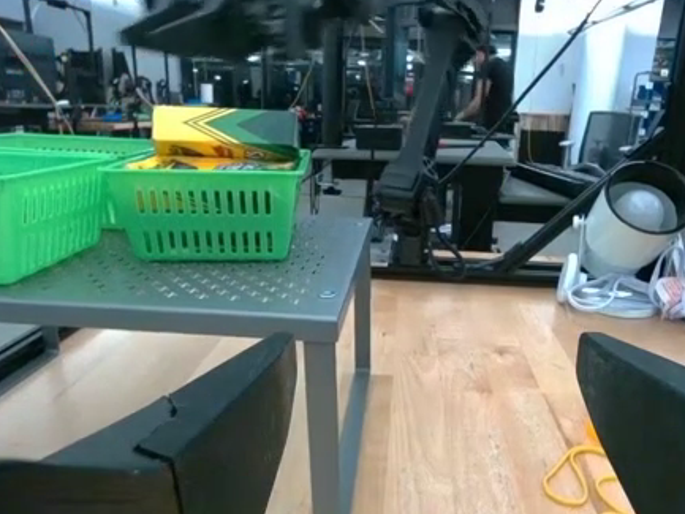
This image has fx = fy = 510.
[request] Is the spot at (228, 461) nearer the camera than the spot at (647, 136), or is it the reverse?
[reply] spot at (228, 461)
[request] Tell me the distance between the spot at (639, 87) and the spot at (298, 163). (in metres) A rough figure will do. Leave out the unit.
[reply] 4.60
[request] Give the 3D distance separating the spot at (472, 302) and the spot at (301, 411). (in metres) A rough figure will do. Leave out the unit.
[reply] 0.33
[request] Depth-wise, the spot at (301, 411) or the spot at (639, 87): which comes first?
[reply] spot at (301, 411)
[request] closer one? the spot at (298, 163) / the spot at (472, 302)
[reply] spot at (298, 163)
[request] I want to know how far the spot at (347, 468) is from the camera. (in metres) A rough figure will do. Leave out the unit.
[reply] 0.37
